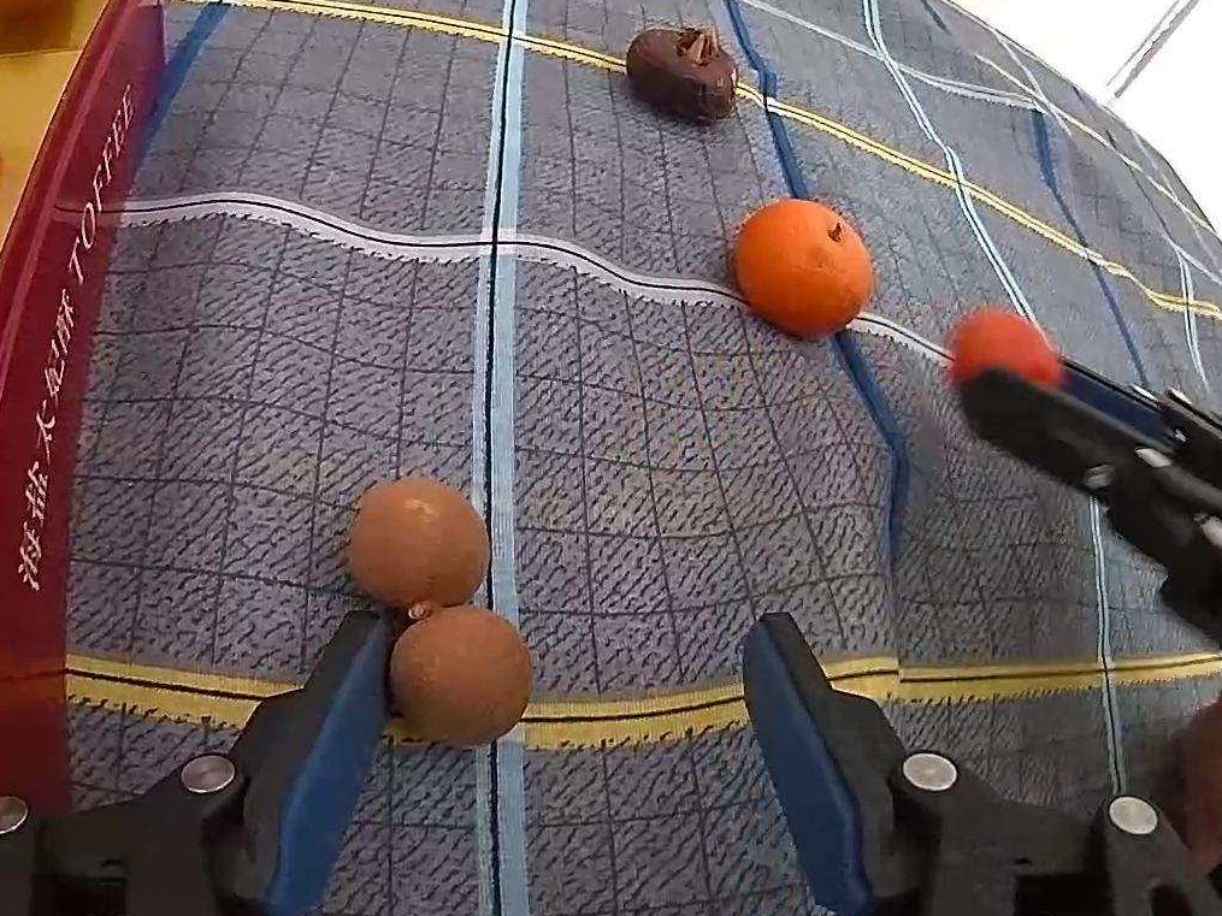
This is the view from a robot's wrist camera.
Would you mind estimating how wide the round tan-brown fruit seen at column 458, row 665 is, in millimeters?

22 millimeters

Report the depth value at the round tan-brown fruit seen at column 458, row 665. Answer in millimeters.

107 millimeters

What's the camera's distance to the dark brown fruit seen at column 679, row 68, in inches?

8.6 inches

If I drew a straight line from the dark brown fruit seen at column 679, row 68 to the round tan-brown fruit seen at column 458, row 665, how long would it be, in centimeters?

19.8 centimeters

